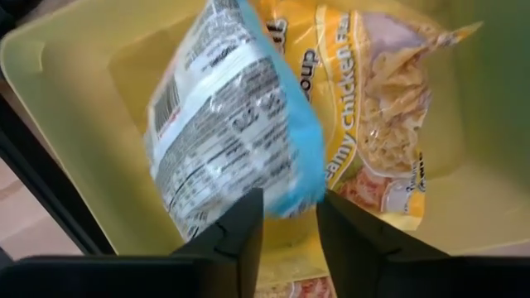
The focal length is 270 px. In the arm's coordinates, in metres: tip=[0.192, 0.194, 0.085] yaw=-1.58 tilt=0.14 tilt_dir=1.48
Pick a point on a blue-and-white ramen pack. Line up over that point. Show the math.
Blue-and-white ramen pack: at (232, 125)
Spot straight below the gripper: (292, 198)
Offset right in the picture ≈ -0.024 m
Offset up in the picture ≈ 0.030 m
Picture right, in the arm's axes = (cos(yaw), sin(yaw)) = (cos(-1.58), sin(-1.58)) = (-0.009, -1.000)
Picture up, in the arm's axes = (-sin(yaw), cos(yaw)) = (1.000, -0.009)
Move = offset right × picture right + offset up × picture up = -0.024 × (-0.009, -1.000) + 0.030 × (1.000, -0.009) = (0.030, 0.024) m
Target = tip + move = (0.192, 0.194) + (0.030, 0.024) = (0.222, 0.218) m
Length of the move = √(0.030² + 0.024²) = 0.038 m
Lined up to begin with (within 0.02 m)? 0.038 ≥ 0.02, so no
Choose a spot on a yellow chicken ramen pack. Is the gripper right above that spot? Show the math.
Yellow chicken ramen pack: at (373, 125)
Spot straight below the gripper: (292, 198)
Offset right in the picture ≈ 0.041 m
Offset up in the picture ≈ 0.020 m
Picture right, in the arm's axes = (cos(yaw), sin(yaw)) = (cos(-1.58), sin(-1.58)) = (-0.009, -1.000)
Picture up, in the arm's axes = (-sin(yaw), cos(yaw)) = (1.000, -0.009)
Move = offset right × picture right + offset up × picture up = 0.041 × (-0.009, -1.000) + 0.020 × (1.000, -0.009) = (0.020, -0.041) m
Target = tip + move = (0.192, 0.194) + (0.020, -0.041) = (0.212, 0.153) m
Length of the move = √(0.020² + (-0.041)²) = 0.046 m
Lined up (within 0.02 m)? 0.046 ≥ 0.02, so no
